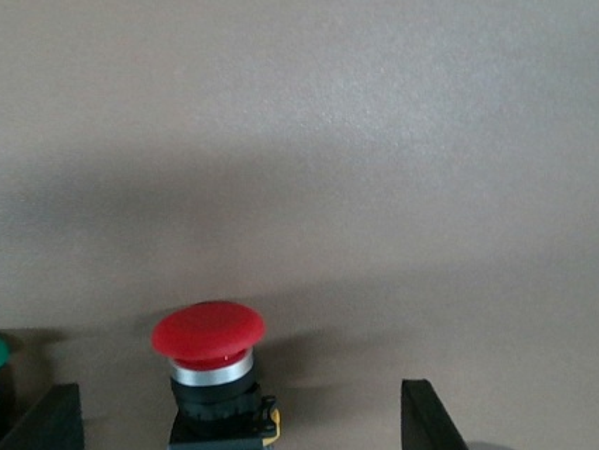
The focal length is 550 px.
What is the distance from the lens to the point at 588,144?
204 millimetres

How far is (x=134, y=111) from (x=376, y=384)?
137 mm

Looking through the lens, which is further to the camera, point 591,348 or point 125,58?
point 591,348

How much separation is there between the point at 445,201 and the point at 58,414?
14.5cm

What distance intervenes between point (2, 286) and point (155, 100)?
9.1 cm

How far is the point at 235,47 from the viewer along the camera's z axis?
193 millimetres

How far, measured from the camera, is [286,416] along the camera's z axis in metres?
0.21

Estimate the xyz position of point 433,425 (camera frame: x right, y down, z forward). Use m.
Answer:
(0.030, 0.045, 0.127)

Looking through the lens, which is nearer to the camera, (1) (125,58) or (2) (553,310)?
(1) (125,58)

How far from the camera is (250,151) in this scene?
0.651 feet

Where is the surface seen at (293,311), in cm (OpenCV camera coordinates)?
(-0.3, 3.2, 20.8)

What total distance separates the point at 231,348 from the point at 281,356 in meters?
0.04

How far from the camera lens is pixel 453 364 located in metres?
0.21

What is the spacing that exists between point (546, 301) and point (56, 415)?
173 millimetres

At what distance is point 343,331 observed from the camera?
0.21 meters

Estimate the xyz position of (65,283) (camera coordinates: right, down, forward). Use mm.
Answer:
(-88, 22, 202)

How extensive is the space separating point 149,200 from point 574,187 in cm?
15.8

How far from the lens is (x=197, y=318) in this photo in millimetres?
193

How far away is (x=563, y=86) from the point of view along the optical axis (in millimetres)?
200

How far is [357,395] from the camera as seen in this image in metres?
0.21
